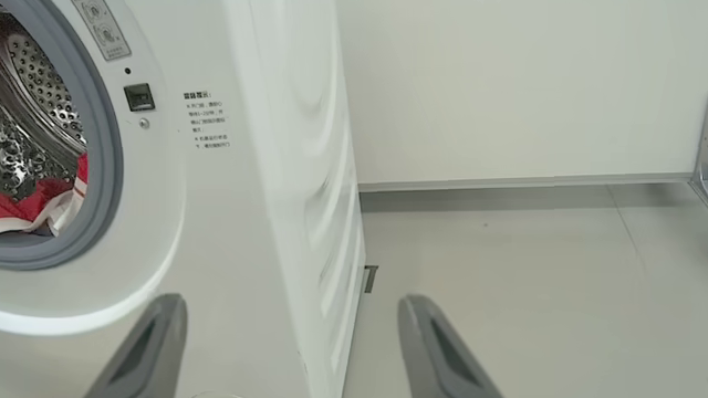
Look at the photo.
Input: distance from the surface at 391,66 to the surface at 224,328?
Output: 626 millimetres
Input: Does the gap between the lens and the surface at 665,313 exceed 600 millimetres? Return a boolean.
Output: true
Input: From the camera, how far is the surface at 172,135?
Output: 450 millimetres
Input: The surface at 172,135 and the surface at 531,178: distance?
Output: 805 millimetres
Input: Tell me how far into the scene the surface at 531,178 sits, measured from the camera.
Output: 1102 millimetres
Input: What is the true 3D distance from the surface at 605,326 to the surface at 477,2?
Output: 533 millimetres
